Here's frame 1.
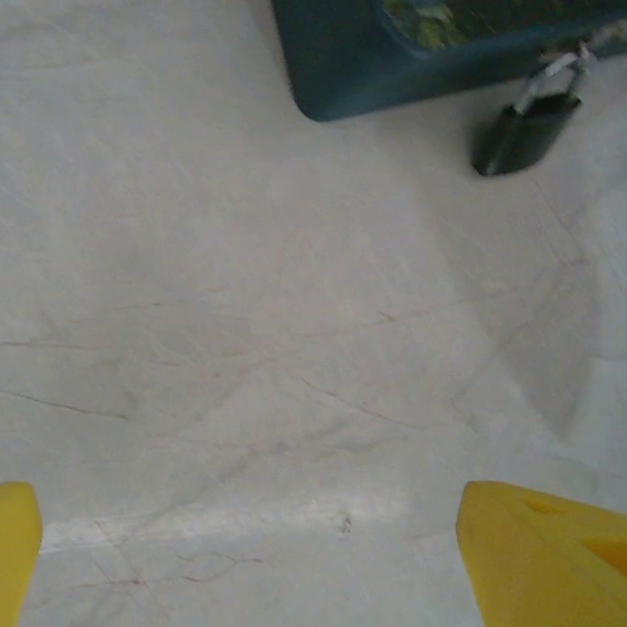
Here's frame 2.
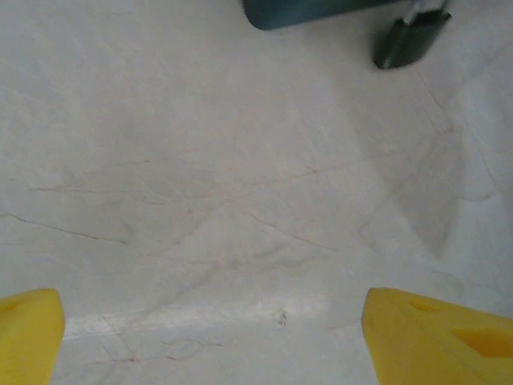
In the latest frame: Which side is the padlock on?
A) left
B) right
B) right
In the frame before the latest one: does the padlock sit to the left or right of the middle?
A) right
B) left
A) right
